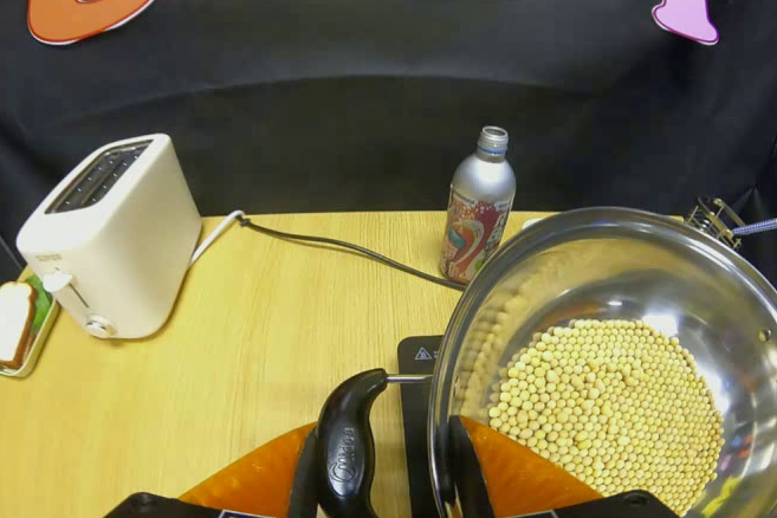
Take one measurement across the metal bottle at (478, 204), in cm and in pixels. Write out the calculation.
True size ≈ 5.7 cm
Endpoints: (449, 199), (509, 211)
Size in pixels = √((509 - 449)² + (211 - 199)²) = 61 px
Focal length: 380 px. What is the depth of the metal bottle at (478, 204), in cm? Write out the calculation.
Depth = focal length × true size / size in pixels = 380 × 5.7 / 61 = 35.5 cm
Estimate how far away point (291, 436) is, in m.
0.125
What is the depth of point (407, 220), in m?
0.489
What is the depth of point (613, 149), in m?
0.541
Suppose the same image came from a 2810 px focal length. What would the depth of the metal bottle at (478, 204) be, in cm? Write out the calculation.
Depth = focal length × true size / size in pixels = 2810 × 5.7 / 61 = 262.6 cm
